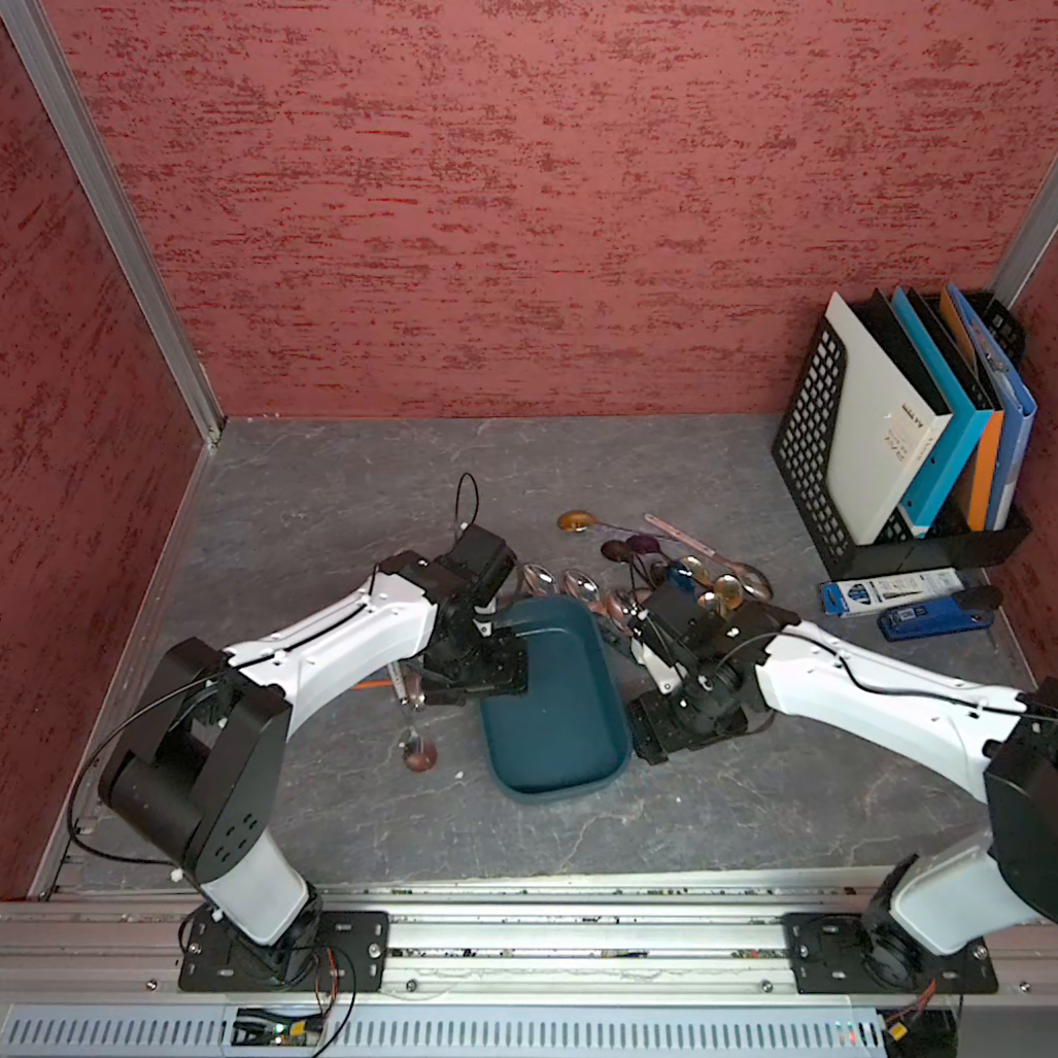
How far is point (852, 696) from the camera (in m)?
0.536
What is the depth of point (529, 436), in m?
1.216
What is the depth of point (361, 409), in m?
1.252
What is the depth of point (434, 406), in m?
1.250
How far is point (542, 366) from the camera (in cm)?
117.9
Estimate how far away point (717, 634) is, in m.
0.639
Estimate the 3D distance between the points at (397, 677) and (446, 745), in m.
0.104
